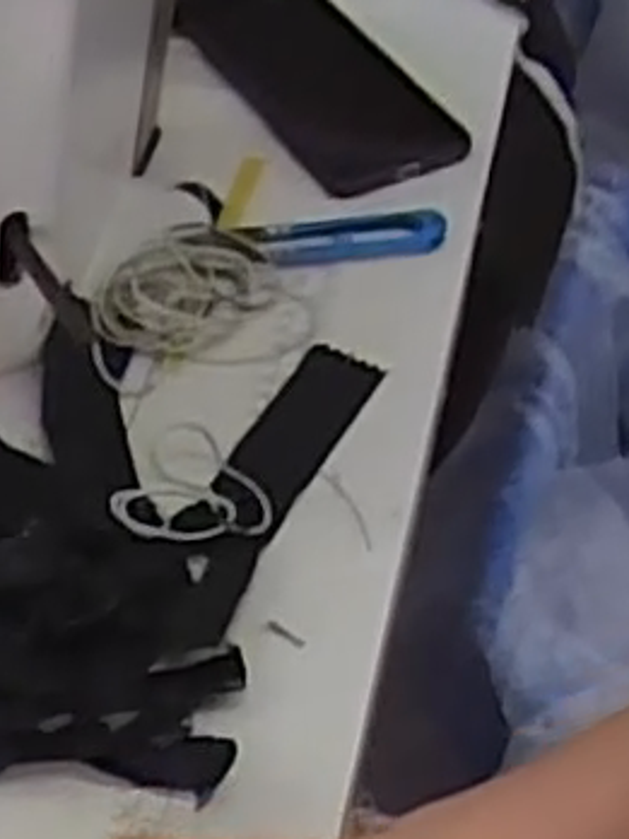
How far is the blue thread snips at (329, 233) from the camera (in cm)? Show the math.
Edge pixels: (182, 240), (442, 214)
Actual size ~ 11.6 cm
Size in pixels = sqrt((442 - 182)**2 + (240 - 214)**2) = 261 px
Focal length ~ 1460 px
Distance = focal length * actual size / size in pixels = 1460 * 11.6 / 261 = 64.9 cm
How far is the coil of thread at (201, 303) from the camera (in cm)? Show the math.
Edge pixels: (90, 303), (304, 303)
Actual size ~ 9.1 cm
Size in pixels = 304 - 90 = 214 px
Distance = focal length * actual size / size in pixels = 1460 * 9.1 / 214 = 62.1 cm
